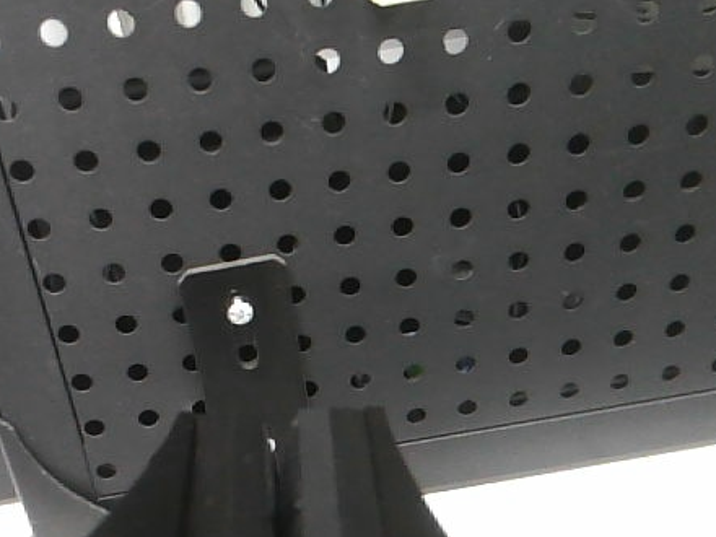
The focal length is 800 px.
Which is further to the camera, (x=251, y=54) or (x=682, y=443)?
(x=682, y=443)

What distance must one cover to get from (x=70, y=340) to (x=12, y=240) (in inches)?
1.33

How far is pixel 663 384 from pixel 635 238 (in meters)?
0.052

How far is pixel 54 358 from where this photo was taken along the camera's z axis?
21.6cm

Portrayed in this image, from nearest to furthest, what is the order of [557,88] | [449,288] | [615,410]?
[557,88], [449,288], [615,410]

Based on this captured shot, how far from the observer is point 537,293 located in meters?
0.234

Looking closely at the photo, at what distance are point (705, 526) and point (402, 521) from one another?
208 mm

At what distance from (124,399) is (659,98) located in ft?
0.541

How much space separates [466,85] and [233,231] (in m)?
0.070

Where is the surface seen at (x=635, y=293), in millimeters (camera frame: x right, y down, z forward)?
(79, 7, 239)

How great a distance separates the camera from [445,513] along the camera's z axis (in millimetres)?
261

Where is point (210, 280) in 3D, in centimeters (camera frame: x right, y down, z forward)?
(-3.9, 0.3, 21.2)

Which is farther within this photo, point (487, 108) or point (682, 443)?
point (682, 443)

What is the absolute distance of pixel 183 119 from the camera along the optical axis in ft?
0.635

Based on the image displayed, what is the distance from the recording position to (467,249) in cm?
22.3

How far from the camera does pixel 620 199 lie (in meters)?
0.225

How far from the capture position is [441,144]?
209 millimetres

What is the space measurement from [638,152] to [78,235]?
0.484 feet

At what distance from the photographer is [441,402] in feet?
0.805

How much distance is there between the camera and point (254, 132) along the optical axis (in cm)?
19.8

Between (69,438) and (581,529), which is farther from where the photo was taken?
(581,529)

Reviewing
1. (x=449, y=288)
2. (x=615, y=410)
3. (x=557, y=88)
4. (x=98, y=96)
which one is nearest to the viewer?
(x=98, y=96)

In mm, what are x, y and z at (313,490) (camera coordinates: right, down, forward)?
(-5, 25, 90)
